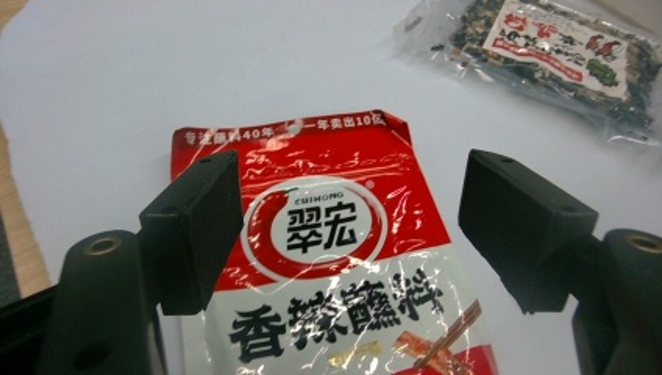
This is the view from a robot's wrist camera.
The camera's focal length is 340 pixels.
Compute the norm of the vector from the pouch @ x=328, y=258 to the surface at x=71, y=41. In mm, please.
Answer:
263
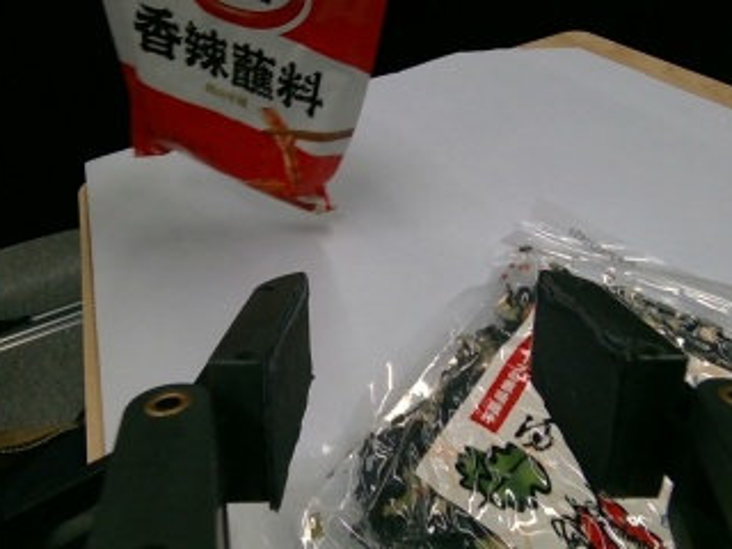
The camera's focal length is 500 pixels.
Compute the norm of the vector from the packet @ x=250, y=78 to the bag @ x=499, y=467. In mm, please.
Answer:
226
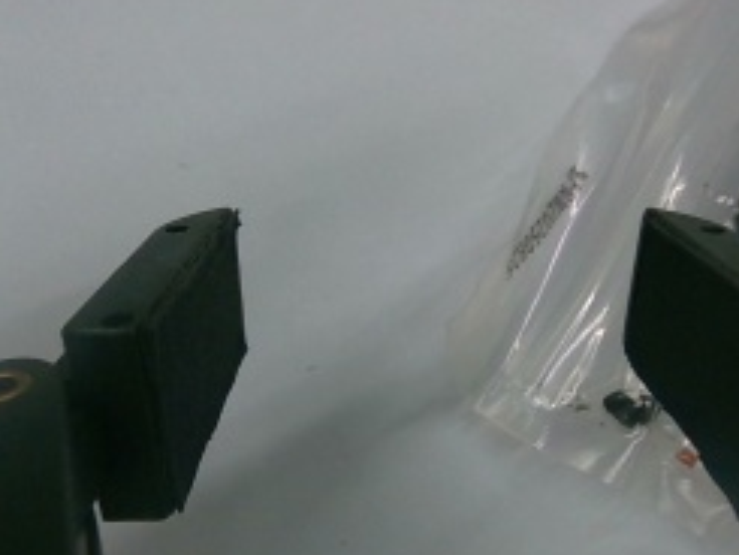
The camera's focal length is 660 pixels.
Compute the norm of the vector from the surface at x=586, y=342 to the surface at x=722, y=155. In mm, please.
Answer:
64
